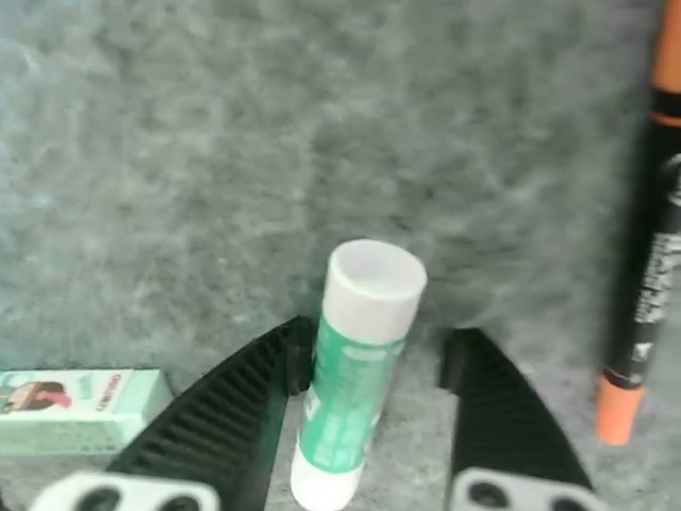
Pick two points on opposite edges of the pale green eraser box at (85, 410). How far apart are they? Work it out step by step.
Real size ~ 2.1 cm
Edge pixels: (85, 370), (86, 454)
Size in pixels = sqrt((86 - 85)**2 + (454 - 370)**2) = 84 px
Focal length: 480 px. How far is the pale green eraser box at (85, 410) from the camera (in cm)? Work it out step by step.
Distance = focal length * real size / size in pixels = 480 * 2.1 / 84 = 12.0 cm
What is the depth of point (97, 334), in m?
0.119
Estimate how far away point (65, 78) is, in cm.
8.6
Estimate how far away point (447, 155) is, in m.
0.095
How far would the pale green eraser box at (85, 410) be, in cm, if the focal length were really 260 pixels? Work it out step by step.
Distance = focal length * real size / size in pixels = 260 * 2.1 / 84 = 6.5 cm
